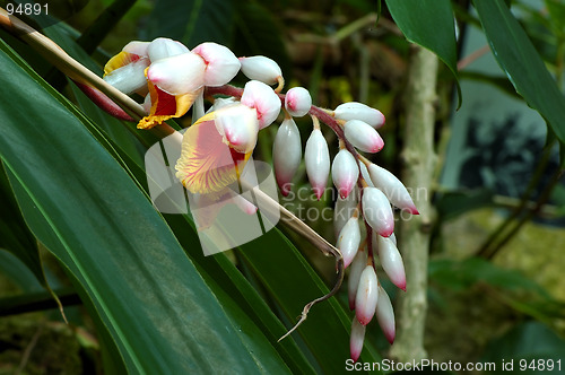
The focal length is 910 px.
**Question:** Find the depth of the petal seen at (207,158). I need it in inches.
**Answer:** 14.1 inches

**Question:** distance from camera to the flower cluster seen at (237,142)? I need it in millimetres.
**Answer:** 346 millimetres

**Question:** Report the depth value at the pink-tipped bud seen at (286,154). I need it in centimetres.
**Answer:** 37.9 centimetres

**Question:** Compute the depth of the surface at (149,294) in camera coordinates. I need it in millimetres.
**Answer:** 324 millimetres

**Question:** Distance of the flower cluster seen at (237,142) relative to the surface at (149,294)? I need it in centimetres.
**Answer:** 6.7 centimetres

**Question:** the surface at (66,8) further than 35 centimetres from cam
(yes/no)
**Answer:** yes

